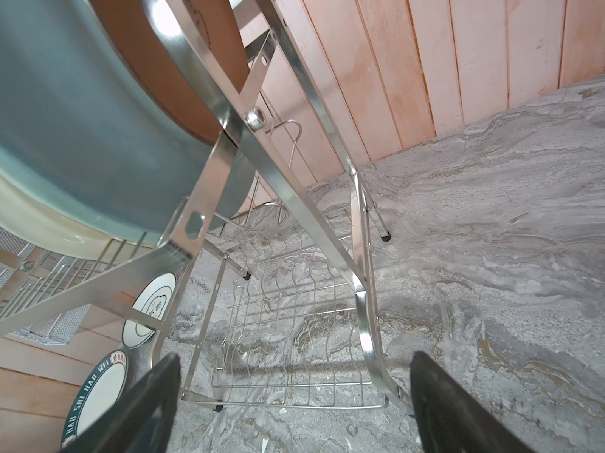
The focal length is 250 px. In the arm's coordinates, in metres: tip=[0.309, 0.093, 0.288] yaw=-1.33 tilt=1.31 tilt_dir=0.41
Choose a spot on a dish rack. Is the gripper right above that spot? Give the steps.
Dish rack: at (297, 354)
Where the gripper would land: (438, 449)
Offset right in the picture ≈ -0.163 m
Offset up in the picture ≈ 0.118 m
Picture right, in the arm's axes = (cos(yaw), sin(yaw)) = (cos(-1.33), sin(-1.33)) = (0.238, -0.971)
Picture up, in the arm's axes = (-sin(yaw), cos(yaw)) = (0.971, 0.238)
Move = offset right * picture right + offset up * picture up = -0.163 * (0.238, -0.971) + 0.118 * (0.971, 0.238) = (0.076, 0.186) m
Target = tip + move = (0.309, 0.093) + (0.076, 0.186) = (0.385, 0.279) m
Distance to move = sqrt(0.076^2 + 0.186^2) = 0.201 m
Lined up (within 0.02 m)? 0.201 >= 0.02, so no
